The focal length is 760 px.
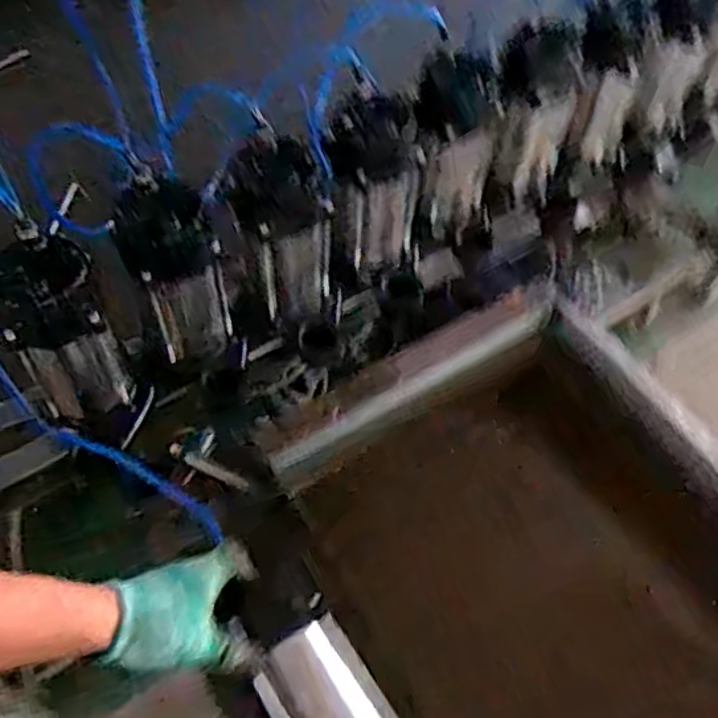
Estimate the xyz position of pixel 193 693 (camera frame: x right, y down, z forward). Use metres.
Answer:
(-0.285, 0.578, 1.315)

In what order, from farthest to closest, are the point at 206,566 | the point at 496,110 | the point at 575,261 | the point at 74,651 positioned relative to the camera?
1. the point at 575,261
2. the point at 496,110
3. the point at 206,566
4. the point at 74,651

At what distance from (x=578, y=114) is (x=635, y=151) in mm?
136

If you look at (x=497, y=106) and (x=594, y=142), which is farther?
(x=594, y=142)

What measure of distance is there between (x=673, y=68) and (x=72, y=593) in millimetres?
990

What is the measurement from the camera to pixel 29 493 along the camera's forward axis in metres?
0.816

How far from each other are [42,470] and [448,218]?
1.842 feet

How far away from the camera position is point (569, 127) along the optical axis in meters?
1.032

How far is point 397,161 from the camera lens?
0.821 meters

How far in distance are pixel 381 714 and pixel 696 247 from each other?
5.277ft

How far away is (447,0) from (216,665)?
1.285m

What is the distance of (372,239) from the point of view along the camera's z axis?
2.969ft

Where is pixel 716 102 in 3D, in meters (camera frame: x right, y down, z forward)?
(0.557, -0.400, 1.180)

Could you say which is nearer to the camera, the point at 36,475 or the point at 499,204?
the point at 36,475

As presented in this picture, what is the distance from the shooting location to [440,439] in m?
1.064

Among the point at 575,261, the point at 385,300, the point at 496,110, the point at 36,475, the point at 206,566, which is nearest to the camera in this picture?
the point at 206,566

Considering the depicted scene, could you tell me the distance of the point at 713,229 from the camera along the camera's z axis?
1.847 metres

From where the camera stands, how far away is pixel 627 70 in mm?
1013

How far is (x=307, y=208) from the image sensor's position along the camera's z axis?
80.6 cm

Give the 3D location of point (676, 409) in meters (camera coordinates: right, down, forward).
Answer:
(0.429, 0.068, 1.022)

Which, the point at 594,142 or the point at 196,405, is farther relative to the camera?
the point at 594,142

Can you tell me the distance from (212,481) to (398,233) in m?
0.363

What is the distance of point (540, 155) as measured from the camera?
1.013 metres
